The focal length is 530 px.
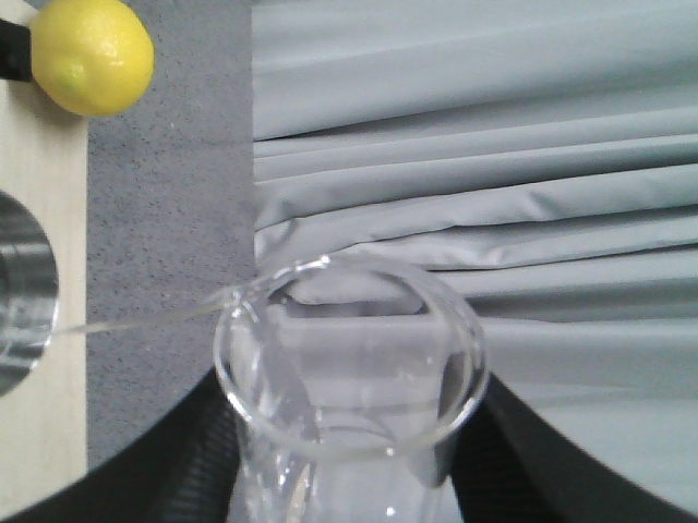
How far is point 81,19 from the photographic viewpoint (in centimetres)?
28.6

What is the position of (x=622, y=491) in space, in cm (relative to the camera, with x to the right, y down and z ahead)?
(3.4, 3.1, 6.9)

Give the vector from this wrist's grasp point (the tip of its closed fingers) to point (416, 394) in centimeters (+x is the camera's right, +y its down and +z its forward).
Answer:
(1.4, 0.3, 1.1)

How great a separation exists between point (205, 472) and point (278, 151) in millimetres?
648

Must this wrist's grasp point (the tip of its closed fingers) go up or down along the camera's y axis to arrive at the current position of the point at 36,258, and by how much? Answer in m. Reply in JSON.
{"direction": "up", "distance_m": 0.029}

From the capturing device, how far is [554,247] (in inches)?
23.70

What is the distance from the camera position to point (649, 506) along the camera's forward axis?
0.215 feet

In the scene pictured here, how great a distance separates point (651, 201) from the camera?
59.4cm

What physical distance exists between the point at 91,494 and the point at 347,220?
1.956 ft

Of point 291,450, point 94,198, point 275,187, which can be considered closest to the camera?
point 291,450

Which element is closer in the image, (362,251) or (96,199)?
(96,199)

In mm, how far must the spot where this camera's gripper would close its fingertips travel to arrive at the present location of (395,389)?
16

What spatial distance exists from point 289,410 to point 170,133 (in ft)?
1.425

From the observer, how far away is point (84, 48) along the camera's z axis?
284mm

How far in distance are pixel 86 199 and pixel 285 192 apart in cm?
31.8

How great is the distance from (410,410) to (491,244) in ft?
1.697

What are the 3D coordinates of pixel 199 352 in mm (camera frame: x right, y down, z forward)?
(-153, 102, 531)

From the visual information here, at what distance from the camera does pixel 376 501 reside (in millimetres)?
100

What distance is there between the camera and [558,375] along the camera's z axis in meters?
0.618

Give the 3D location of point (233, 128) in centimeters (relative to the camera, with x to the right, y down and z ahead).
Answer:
(-14.3, -14.7, 64.5)

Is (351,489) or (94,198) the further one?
(94,198)

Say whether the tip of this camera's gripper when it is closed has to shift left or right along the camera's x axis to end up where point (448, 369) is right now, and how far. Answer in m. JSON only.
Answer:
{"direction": "right", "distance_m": 0.019}

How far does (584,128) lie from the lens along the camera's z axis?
608 mm

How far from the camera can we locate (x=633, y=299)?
59.9cm

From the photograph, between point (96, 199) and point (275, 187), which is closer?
point (96, 199)

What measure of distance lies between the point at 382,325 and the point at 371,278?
0.013m

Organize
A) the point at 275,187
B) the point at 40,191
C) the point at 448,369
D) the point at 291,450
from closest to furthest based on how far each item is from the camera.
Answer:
1. the point at 291,450
2. the point at 448,369
3. the point at 40,191
4. the point at 275,187
